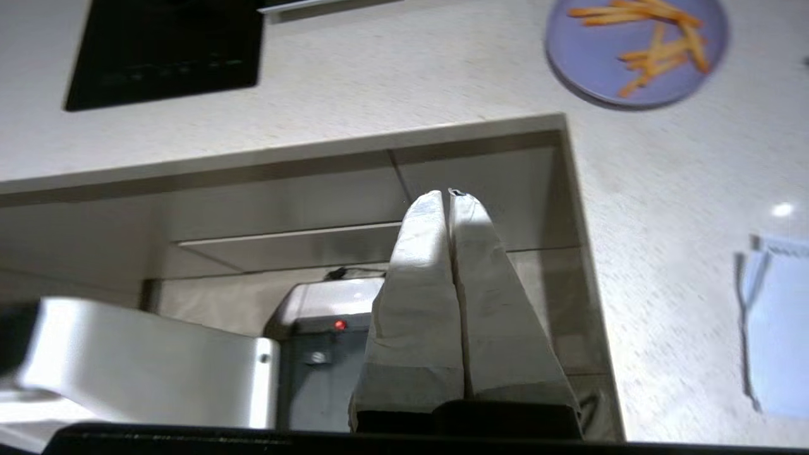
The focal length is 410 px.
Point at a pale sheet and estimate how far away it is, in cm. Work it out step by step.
Location: (777, 321)
Endpoints: (771, 236), (771, 413)
Size in pixels = 413 - 236 = 177 px
True size ~ 16.3 cm
Distance = focal length * true size / size in pixels = 410 * 16.3 / 177 = 37.8 cm
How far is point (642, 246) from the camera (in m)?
0.42
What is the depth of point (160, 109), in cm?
59.9
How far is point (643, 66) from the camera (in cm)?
47.3
